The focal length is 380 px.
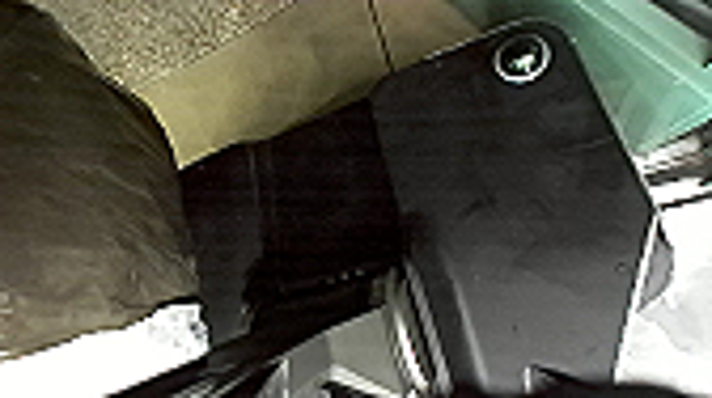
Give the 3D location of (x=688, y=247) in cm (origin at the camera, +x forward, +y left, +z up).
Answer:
(57.9, -50.5, -7.4)

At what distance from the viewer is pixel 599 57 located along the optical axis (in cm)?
42.2

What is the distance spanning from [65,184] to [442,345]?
0.364 m

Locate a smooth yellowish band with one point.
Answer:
[286, 78]

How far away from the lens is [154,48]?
97.1 centimetres

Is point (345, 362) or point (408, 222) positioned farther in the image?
point (408, 222)

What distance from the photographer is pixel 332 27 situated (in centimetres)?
78.7

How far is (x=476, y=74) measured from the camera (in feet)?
1.458

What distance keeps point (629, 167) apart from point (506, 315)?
0.600 feet

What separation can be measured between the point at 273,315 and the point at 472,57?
1.238 ft

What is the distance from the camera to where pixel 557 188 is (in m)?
0.386

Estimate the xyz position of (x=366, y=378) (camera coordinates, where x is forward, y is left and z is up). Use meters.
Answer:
(0.288, -0.008, -0.136)

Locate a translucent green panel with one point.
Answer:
(659, 74)

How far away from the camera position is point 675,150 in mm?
545

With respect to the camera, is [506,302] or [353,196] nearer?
[506,302]

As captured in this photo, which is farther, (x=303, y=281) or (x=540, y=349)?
(x=303, y=281)

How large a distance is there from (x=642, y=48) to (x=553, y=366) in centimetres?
34.0

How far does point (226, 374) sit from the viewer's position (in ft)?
0.741

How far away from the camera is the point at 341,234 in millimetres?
493
